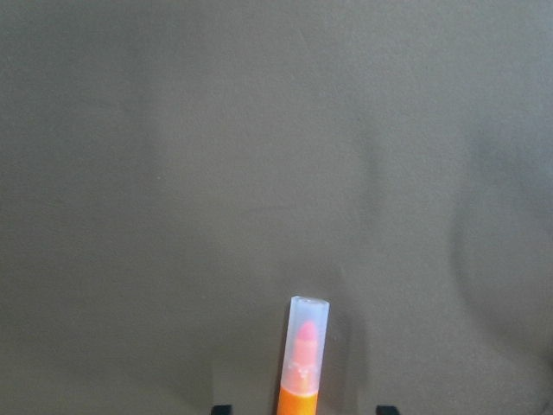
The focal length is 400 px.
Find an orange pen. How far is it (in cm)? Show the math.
Location: (308, 319)
Opposite edges: (285, 355), (321, 359)
Size in pixels = sqrt((321 - 285)^2 + (359 - 355)^2) = 36 px
True size: about 1.5 cm
Depth = focal length * true size / size in pixels = 400 * 1.5 / 36 = 16.7 cm
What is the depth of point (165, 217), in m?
0.17
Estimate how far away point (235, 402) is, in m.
0.17
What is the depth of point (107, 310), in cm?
17.2
